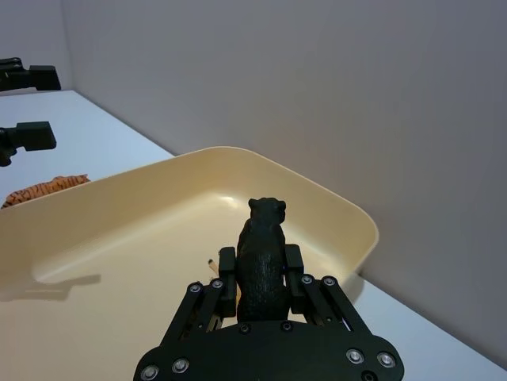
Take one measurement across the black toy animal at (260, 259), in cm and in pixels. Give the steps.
Actual span: about 2.3 cm
Edge pixels: (236, 260), (283, 259)
Span in the image = sqrt((283 - 236)^2 + (260 - 259)^2) = 47 px
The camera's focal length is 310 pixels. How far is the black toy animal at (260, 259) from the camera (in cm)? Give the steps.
Depth = focal length * actual span / span in the image = 310 * 2.3 / 47 = 15.2 cm
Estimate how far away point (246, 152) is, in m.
0.419
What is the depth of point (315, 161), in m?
0.375
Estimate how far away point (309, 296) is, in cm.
14.0
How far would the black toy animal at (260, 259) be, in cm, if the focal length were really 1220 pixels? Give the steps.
Depth = focal length * actual span / span in the image = 1220 * 2.3 / 47 = 59.7 cm
